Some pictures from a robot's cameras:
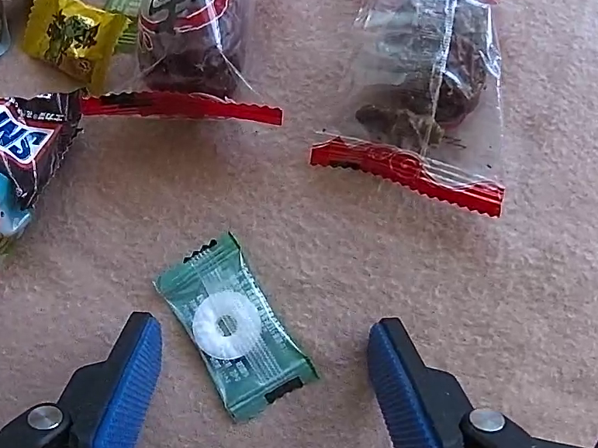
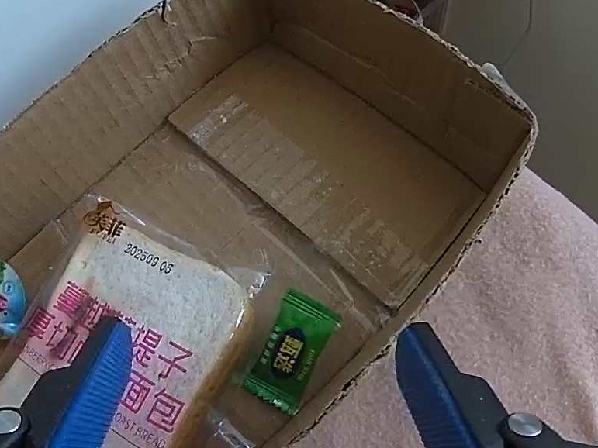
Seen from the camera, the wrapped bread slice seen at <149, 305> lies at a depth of 163 mm.
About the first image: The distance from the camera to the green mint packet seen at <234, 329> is 121 mm.
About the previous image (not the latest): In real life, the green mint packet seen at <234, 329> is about 45 mm long.
